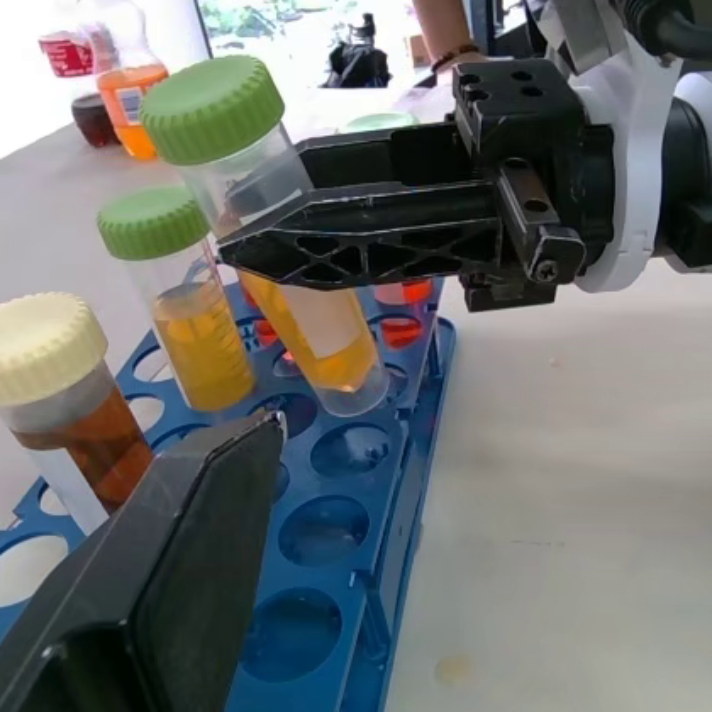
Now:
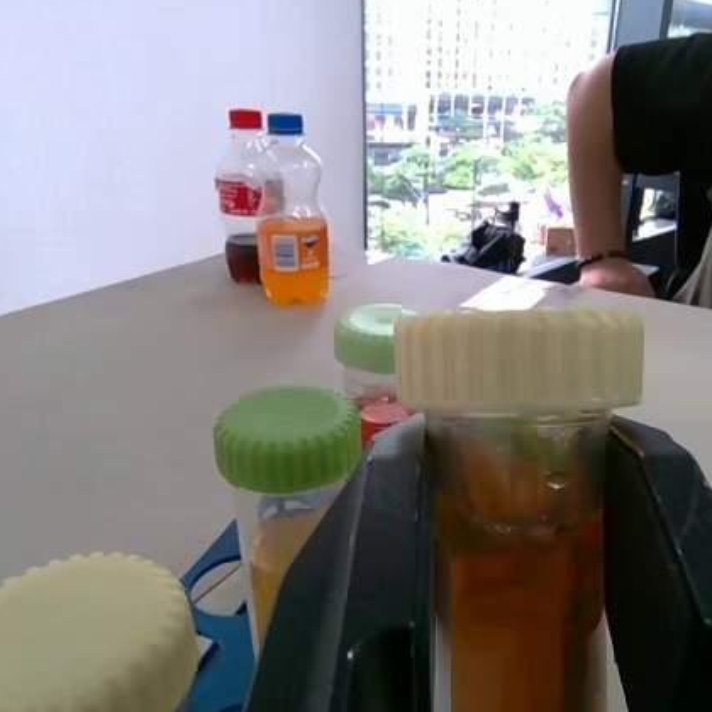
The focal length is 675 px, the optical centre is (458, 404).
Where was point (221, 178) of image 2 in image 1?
[44, 40]
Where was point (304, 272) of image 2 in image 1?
hidden
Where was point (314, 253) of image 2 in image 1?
hidden
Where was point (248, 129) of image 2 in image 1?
out of view
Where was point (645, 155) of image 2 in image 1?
out of view
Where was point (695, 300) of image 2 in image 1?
hidden
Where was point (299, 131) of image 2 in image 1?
out of view
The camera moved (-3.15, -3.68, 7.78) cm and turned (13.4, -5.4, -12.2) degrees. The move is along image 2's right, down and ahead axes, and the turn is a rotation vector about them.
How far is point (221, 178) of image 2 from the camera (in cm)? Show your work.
In image 1: (44, 40)
Lens distortion: too large to triangulate
Depth by eye ≈ 62.5 cm
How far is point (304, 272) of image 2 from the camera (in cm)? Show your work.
In image 1: hidden, so can't triangulate
Depth by eye ≈ 62.3 cm
